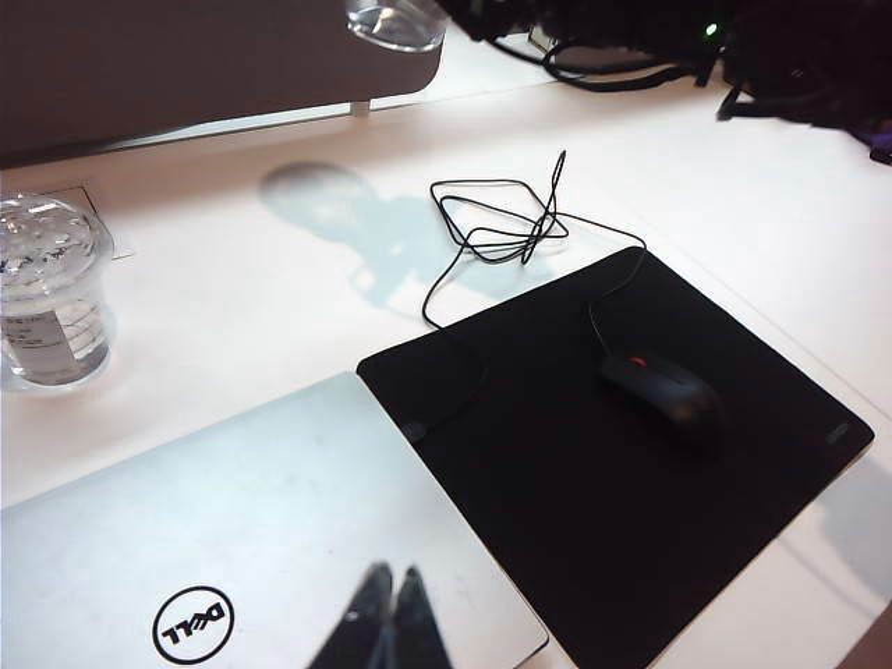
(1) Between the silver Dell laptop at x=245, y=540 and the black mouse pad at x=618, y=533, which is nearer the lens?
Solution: silver Dell laptop
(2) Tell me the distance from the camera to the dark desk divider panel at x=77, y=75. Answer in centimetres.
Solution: 54.9
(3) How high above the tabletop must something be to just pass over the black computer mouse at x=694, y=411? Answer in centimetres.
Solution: 3.4
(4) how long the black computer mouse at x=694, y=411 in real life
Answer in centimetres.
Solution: 10.1
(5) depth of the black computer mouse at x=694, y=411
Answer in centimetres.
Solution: 49.5
